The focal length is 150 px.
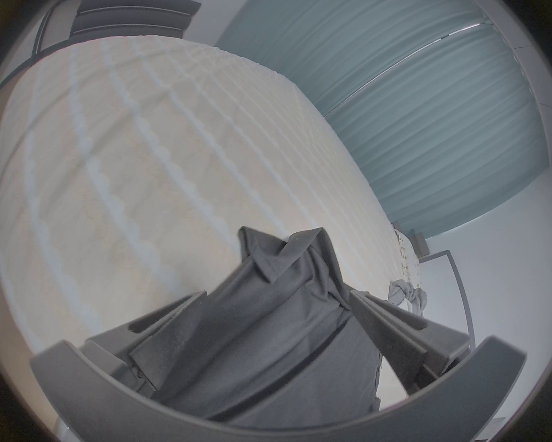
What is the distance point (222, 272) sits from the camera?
151 mm

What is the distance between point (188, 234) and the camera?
0.470 feet

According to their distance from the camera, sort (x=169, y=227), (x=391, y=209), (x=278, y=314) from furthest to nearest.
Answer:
(x=391, y=209) → (x=278, y=314) → (x=169, y=227)

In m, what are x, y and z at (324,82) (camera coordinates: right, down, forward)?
(0.430, -1.233, 1.038)

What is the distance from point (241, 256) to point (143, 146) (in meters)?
0.175

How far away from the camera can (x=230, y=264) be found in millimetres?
162

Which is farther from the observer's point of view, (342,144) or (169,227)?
(342,144)

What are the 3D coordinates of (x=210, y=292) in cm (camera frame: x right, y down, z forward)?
(-6.4, 7.0, 13.6)

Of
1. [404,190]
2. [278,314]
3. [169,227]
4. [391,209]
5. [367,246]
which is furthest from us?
[391,209]

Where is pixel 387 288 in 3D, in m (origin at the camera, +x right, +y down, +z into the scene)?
(0.447, 0.270, 0.503)

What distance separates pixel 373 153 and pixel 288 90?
98.8 centimetres

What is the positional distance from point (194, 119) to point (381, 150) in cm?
151.9

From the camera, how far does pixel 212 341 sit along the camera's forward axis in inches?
4.34

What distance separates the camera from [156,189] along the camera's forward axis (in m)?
0.134

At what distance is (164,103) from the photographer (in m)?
0.164

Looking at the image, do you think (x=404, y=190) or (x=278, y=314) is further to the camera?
(x=404, y=190)

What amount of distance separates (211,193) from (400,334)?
20.2cm

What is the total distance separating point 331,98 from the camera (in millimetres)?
1095

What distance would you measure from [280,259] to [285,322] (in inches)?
3.20

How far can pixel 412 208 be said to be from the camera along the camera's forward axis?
4.133 ft

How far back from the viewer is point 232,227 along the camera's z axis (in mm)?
180

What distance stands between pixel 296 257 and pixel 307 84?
1625 millimetres

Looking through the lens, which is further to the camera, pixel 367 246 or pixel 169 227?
pixel 367 246
